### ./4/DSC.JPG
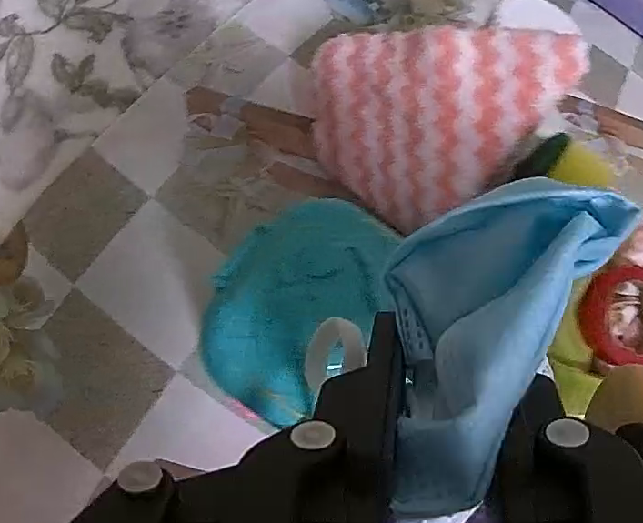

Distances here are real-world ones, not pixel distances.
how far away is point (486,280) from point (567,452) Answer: About 1.8 inches.
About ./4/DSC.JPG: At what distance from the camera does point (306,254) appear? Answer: About 7.4 inches.
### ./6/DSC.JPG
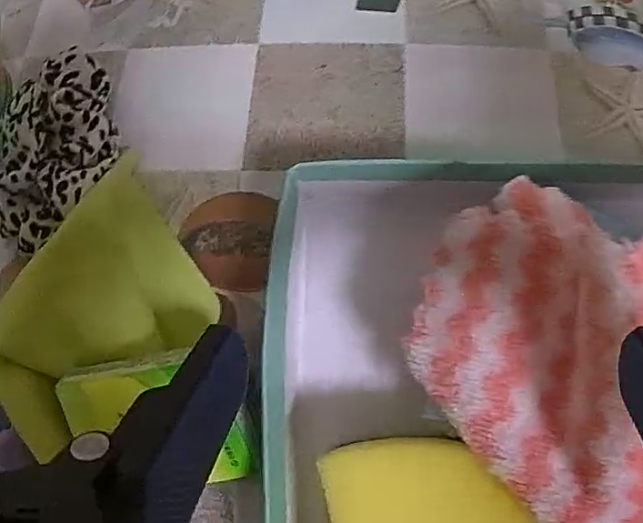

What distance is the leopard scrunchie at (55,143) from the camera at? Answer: About 8.1 inches.
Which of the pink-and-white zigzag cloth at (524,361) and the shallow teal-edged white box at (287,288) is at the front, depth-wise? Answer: The pink-and-white zigzag cloth.
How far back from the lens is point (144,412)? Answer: About 3.5 inches.
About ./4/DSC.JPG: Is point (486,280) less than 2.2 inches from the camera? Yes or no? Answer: No.
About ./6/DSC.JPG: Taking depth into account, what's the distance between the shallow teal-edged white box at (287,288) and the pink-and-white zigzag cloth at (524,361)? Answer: About 3.3 inches.
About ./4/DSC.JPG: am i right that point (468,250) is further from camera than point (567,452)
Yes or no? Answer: Yes.
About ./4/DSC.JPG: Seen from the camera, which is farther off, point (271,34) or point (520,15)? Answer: Point (271,34).
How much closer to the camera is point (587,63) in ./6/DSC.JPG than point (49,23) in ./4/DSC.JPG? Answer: 3.4 inches.
